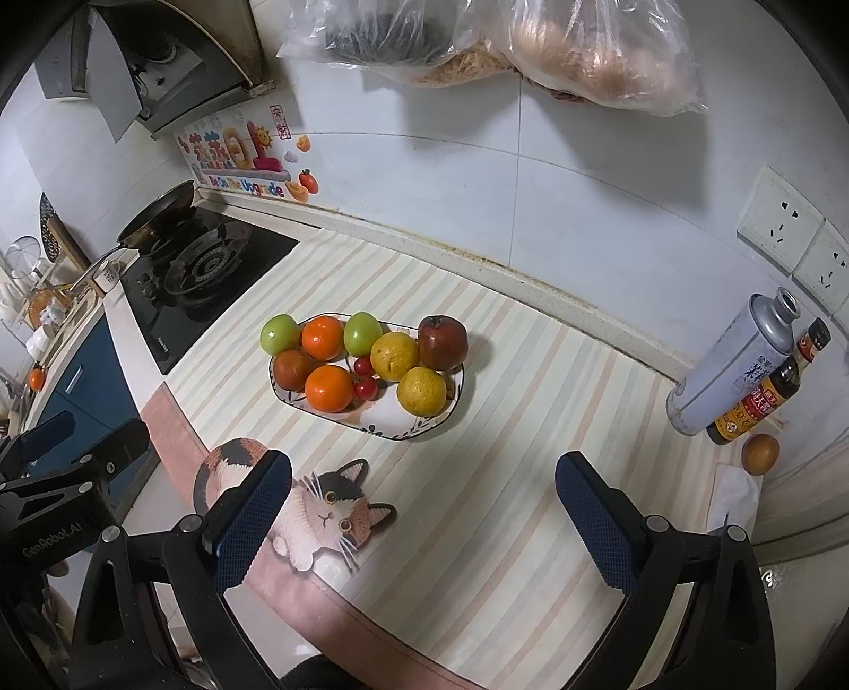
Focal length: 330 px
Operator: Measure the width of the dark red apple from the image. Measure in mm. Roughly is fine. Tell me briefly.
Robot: About 56 mm.
